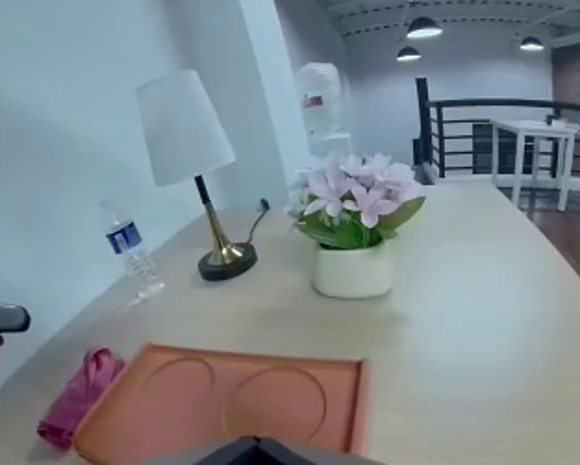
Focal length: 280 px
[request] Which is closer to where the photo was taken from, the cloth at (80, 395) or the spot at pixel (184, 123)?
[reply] the cloth at (80, 395)
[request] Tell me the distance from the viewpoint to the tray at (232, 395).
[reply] 20.3 cm
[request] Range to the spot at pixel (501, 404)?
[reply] 20.8 cm
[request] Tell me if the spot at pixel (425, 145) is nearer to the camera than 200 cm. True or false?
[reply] false
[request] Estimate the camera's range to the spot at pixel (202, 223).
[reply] 98.7 cm
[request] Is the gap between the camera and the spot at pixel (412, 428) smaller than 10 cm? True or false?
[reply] false
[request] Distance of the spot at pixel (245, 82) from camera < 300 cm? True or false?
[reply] true
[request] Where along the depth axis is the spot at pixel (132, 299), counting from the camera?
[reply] 57.0 cm
